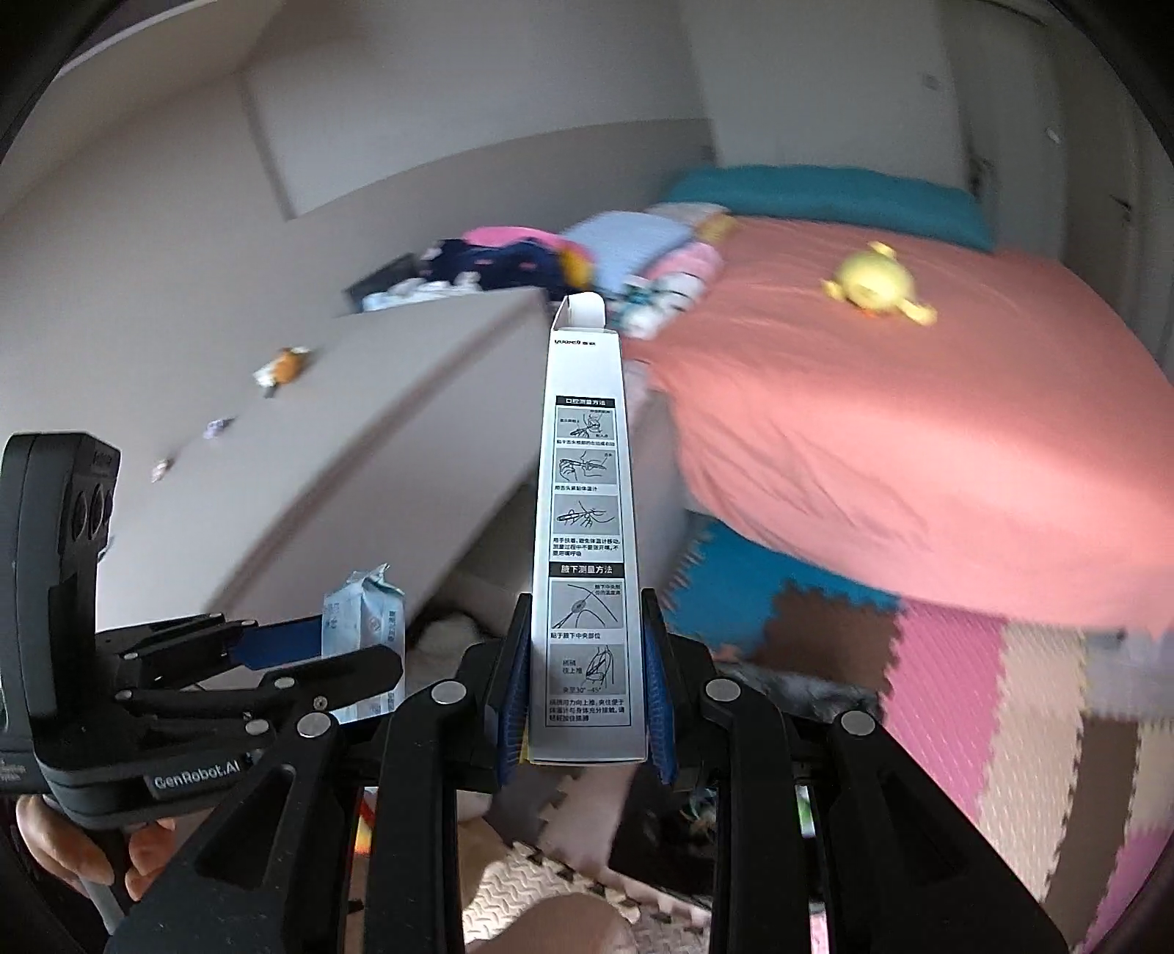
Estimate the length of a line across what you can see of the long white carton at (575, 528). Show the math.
Physical size ≈ 2.5 cm
Edge pixels: (536, 530), (634, 526)
Apparent size = √((634 - 536)² + (530 - 526)²) = 98 px
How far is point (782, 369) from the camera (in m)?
0.694
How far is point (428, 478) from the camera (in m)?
0.375
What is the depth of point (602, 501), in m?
0.120
